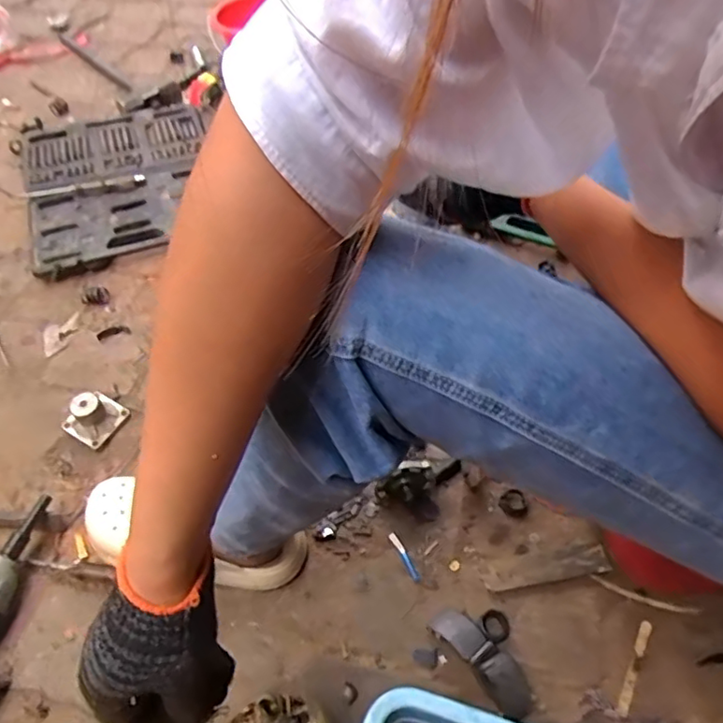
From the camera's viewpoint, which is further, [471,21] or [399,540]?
[399,540]

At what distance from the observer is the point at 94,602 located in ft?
2.131

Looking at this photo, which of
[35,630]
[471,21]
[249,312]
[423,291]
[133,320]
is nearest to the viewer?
[471,21]

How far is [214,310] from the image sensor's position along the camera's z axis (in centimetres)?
25.5

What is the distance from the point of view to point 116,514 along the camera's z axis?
0.656m

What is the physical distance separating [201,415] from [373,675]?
0.454 m

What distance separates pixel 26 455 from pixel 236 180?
655 mm

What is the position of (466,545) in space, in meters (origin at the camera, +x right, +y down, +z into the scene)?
(0.122, 0.214, 0.687)

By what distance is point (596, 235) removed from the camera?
0.378 m

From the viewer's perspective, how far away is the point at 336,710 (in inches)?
23.00

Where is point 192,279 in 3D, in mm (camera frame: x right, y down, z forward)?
(-72, -35, 250)

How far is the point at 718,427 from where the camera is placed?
0.340 metres

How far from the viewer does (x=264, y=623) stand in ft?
2.085

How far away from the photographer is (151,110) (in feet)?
3.638

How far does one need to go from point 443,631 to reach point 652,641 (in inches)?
8.61

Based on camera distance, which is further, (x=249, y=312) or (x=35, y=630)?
(x=35, y=630)

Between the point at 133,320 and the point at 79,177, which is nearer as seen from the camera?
the point at 133,320

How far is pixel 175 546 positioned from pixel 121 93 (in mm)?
1142

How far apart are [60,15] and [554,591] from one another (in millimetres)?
1501

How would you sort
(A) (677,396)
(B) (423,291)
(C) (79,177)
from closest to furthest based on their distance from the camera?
(B) (423,291) → (A) (677,396) → (C) (79,177)

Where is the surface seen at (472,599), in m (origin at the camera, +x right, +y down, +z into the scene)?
(0.122, 0.261, 0.650)

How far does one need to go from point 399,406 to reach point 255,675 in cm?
40.8

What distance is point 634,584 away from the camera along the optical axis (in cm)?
66.0
